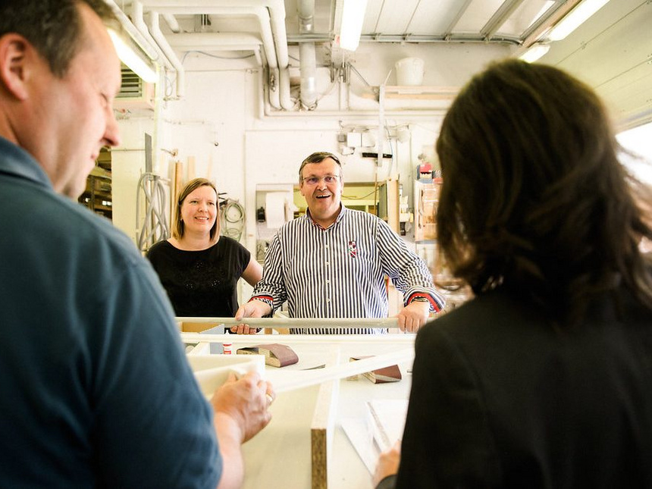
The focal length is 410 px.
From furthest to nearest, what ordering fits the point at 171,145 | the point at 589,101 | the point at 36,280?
1. the point at 171,145
2. the point at 589,101
3. the point at 36,280

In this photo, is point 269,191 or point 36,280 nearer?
point 36,280

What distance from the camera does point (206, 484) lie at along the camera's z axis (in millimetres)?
566

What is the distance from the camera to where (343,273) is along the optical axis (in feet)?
7.99

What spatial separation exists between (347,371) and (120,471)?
0.76m

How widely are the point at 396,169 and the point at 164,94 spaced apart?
2741 millimetres

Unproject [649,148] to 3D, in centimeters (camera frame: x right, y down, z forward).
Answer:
(271, -81, 352)

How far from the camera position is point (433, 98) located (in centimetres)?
483

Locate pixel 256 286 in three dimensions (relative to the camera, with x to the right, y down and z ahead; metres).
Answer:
(-0.42, 0.26, 2.50)

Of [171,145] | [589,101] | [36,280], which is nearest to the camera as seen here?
[36,280]

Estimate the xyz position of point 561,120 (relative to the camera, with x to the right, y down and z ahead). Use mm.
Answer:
(331, -175, 588)

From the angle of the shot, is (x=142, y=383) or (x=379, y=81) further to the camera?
(x=379, y=81)

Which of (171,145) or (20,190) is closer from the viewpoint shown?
(20,190)

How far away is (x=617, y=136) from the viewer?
63 cm

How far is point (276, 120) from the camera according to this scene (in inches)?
195

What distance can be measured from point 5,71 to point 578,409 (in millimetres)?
859

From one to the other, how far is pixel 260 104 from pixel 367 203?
5.96 ft

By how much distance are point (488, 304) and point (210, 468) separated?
45 cm

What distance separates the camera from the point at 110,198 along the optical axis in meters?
6.06

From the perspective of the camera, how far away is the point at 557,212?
56cm

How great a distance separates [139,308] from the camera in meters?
0.52

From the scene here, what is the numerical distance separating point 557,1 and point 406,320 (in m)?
3.87

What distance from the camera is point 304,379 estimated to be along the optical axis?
115 cm
